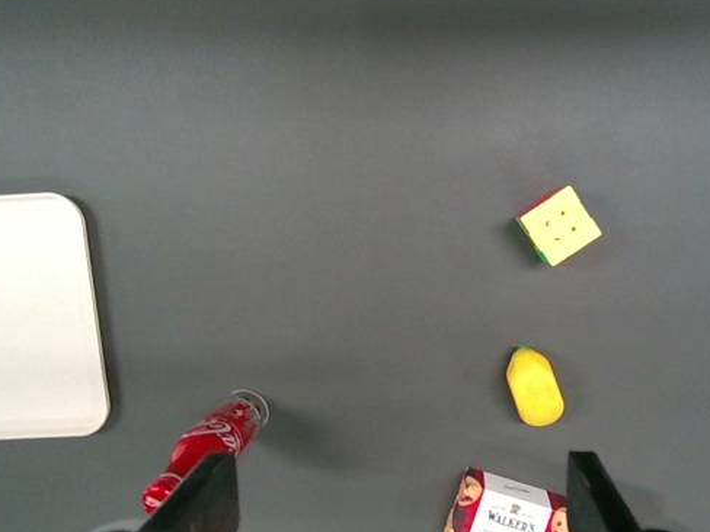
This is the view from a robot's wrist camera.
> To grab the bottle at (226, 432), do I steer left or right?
That's left.
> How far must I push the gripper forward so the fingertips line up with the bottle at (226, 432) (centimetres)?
34.5 cm in the pointing direction.
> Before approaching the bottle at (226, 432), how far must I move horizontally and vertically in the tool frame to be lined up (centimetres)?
Shift 18.2 cm left and 14.3 cm down.
